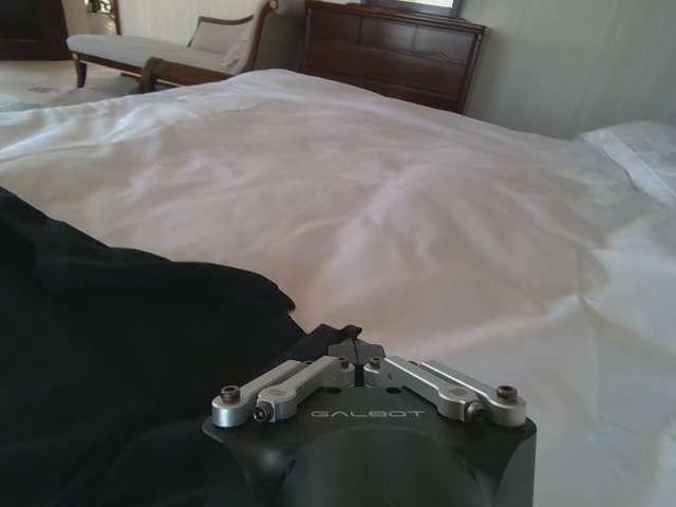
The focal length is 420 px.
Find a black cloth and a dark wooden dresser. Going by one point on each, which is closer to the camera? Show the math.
Black cloth: at (123, 340), depth ≈ 28.3 cm
Dark wooden dresser: at (412, 57), depth ≈ 256.5 cm
Depths: 28.3 < 256.5
Closer: black cloth
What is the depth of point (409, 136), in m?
0.857
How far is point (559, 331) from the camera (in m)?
0.357
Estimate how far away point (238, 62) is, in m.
2.803
